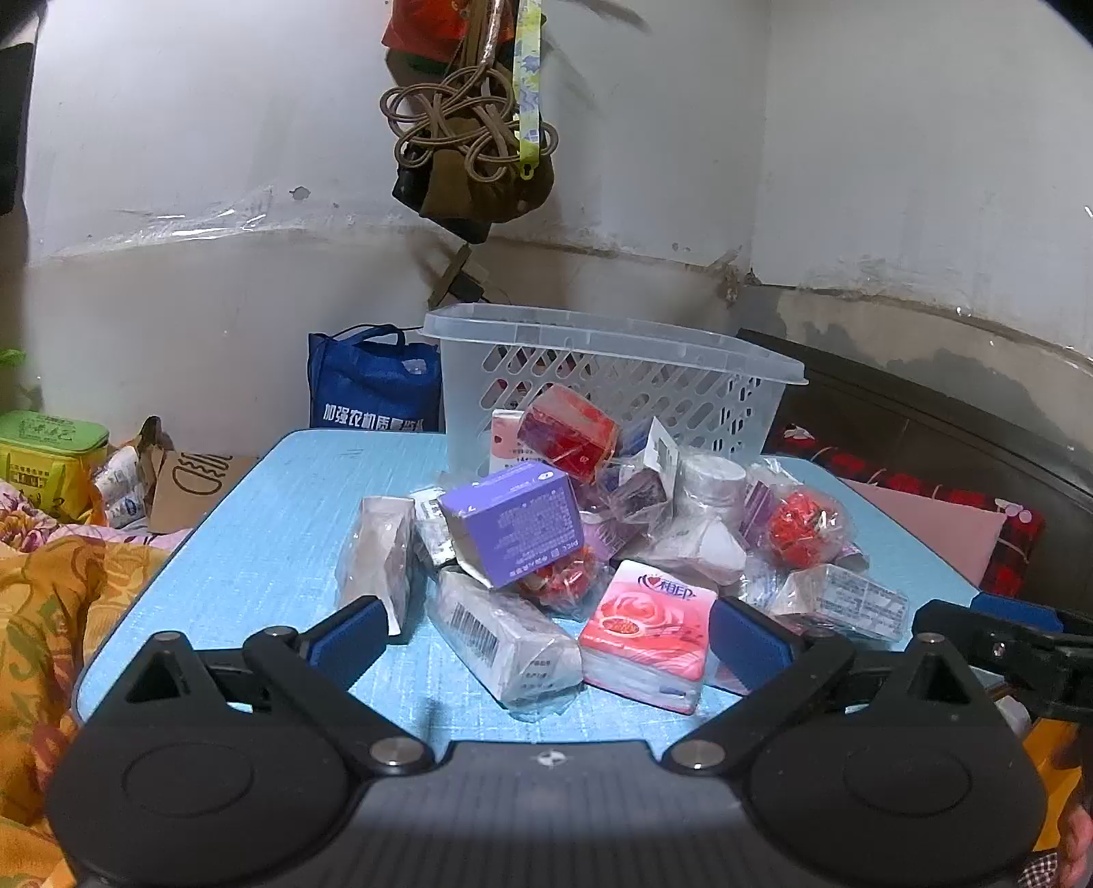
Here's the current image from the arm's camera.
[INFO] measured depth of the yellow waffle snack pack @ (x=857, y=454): not in this picture
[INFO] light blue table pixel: (x=274, y=533)
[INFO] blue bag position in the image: (x=373, y=390)
